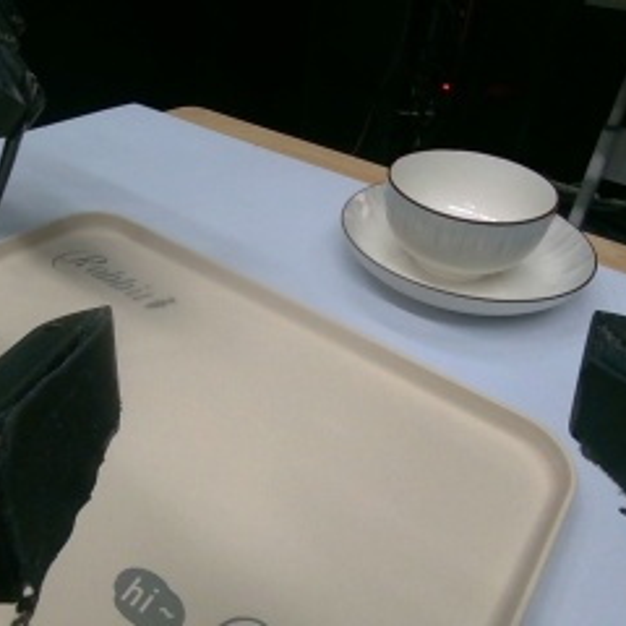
With the tray located at 329,491 as reference, camera depth of the bowl located at 499,202: farther.
Compared with the tray located at 329,491, the bowl located at 499,202 sits to the right in the photo.
the spoon handle located at 11,147 is the destination; in depth from the camera, the bowl located at 499,202 goes closer
Since the tray located at 329,491 won't move, the spoon handle located at 11,147 must go to the right in the image to meet it.
In this shot, the vertical image direction of the spoon handle located at 11,147 with respect to the tray located at 329,491 is up.
Toward the bowl located at 499,202, the tray located at 329,491 must move in the image in this vertical direction: up.
